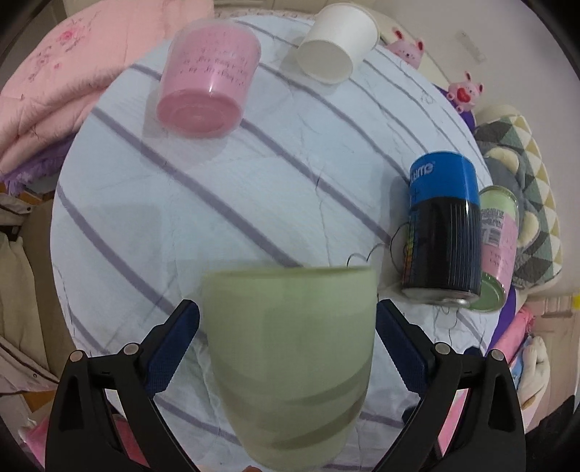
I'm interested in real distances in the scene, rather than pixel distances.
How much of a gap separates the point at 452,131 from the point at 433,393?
0.329 metres

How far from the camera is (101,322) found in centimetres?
9.9

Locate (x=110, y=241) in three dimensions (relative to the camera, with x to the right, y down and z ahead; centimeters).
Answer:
(-11.0, 0.1, 10.9)

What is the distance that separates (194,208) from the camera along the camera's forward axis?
0.127m

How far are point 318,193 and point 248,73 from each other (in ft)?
0.311

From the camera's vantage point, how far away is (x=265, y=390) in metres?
0.071

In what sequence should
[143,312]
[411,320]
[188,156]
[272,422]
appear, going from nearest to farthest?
[272,422] < [143,312] < [188,156] < [411,320]

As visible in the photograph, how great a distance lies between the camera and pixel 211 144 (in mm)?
136

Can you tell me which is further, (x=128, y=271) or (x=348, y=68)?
(x=348, y=68)

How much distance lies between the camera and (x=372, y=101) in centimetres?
18.3

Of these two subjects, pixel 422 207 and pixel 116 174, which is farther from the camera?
pixel 422 207

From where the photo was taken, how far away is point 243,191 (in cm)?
13.6

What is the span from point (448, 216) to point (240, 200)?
0.137m

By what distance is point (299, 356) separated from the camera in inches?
2.80

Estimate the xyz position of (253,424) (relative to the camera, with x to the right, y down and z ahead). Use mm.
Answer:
(-14, 82, 73)

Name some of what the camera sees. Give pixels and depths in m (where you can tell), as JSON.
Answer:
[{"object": "green cup", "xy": [290, 363], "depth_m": 0.071}, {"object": "pink cup", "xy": [208, 80], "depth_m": 0.093}, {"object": "white paper cup", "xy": [337, 39]}, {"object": "blue-and-black can", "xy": [442, 225], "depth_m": 0.120}, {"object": "round desk", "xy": [254, 203], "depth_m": 0.137}, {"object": "pink-and-green canister", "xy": [498, 247]}]

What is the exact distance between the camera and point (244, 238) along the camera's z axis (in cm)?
13.2

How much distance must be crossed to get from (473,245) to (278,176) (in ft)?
0.464
